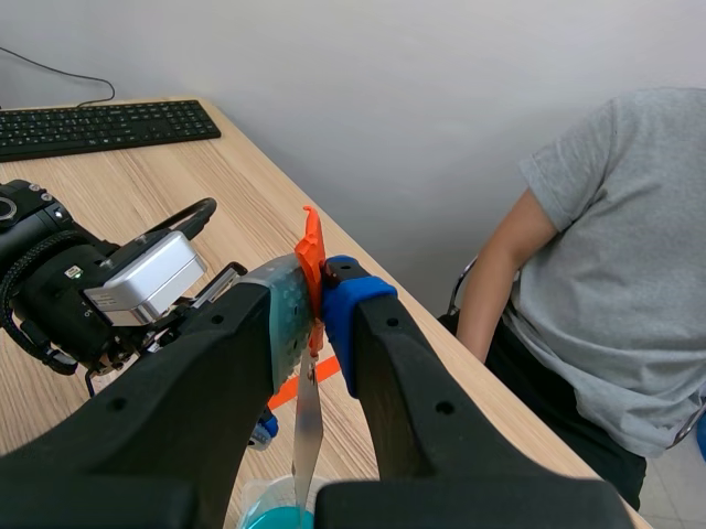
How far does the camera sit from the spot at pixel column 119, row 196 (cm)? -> 61.4 cm.
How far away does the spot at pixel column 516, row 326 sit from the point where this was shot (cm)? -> 79.0 cm.
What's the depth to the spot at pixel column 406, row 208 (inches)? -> 41.2 in.
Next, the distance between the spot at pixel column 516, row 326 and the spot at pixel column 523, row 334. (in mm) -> 20 mm.
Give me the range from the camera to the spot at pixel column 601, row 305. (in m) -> 0.695 m.
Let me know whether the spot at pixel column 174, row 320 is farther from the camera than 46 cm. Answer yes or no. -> No.
